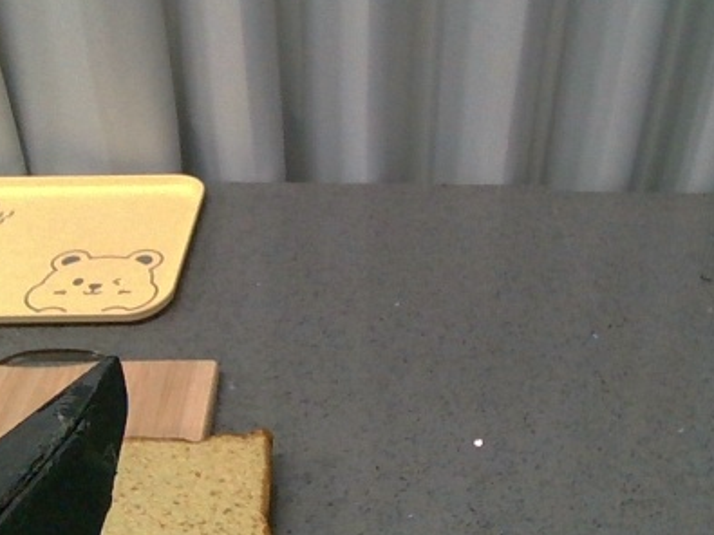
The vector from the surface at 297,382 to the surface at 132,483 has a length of 0.139 meters.
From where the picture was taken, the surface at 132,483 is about 0.396 meters away.
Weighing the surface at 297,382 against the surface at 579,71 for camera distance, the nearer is the surface at 297,382.
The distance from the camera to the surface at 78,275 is 0.604 meters.
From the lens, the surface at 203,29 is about 0.676 meters away.
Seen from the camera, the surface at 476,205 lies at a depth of 0.715 meters.
